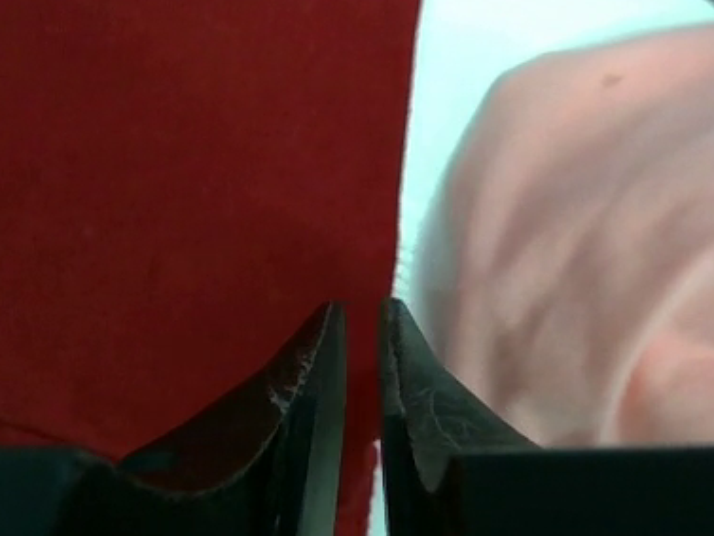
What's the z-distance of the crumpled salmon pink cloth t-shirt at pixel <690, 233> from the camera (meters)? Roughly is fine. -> 0.14 meters
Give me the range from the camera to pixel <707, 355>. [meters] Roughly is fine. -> 0.15 meters
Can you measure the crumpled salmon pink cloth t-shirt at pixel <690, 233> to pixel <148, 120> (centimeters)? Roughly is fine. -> 11 centimeters
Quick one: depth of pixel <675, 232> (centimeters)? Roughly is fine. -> 14 centimeters
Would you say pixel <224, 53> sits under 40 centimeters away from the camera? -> yes
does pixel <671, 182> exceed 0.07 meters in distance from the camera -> yes
